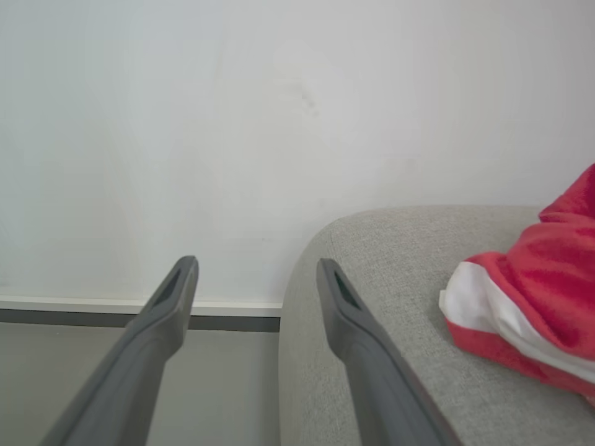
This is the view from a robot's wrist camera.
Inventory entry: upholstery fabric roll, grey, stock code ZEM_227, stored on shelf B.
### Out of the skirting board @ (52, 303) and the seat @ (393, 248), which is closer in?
The seat is the nearer one.

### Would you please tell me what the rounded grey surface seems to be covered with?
It seems to be covered with woven fabric.

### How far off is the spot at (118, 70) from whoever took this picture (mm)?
Roughly 365 mm.

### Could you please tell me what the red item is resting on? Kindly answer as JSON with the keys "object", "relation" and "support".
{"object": "red and white cloth item", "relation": "on", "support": "grey upholstered surface"}

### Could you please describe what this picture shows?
Two dark gripper fingers reach into view in front of a rounded grey upholstered surface with a red and white cloth item on it, with a plain pale wall and a grey floor behind.

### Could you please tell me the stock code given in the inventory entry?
The stock code is ZEM_227.

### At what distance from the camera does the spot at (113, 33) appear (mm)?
It's roughly 347 mm from the lens.

